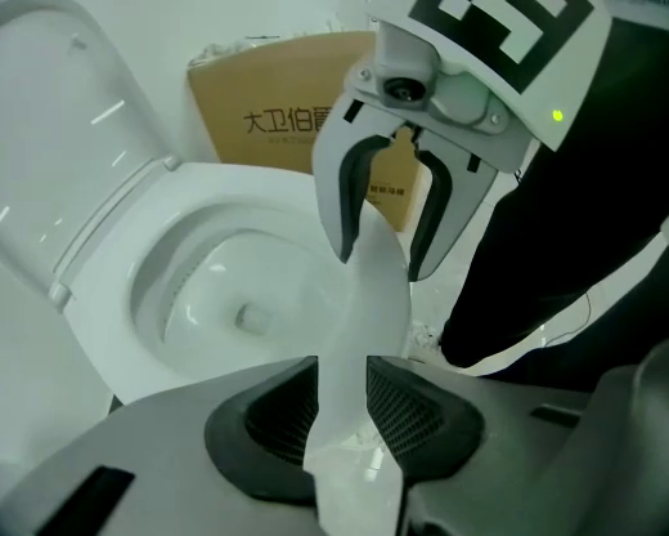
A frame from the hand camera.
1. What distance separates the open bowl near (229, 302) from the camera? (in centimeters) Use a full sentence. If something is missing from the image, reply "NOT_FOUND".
The open bowl near (229, 302) has a depth from the camera of 40.8 centimeters.
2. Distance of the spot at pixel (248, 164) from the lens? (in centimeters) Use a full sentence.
The spot at pixel (248, 164) lies at roughly 68.6 centimeters from the camera.
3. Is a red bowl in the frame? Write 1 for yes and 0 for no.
0
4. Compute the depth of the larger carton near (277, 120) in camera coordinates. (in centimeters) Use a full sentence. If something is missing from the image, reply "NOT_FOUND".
The estimated depth of the larger carton near (277, 120) from the camera is 51.4 centimeters.
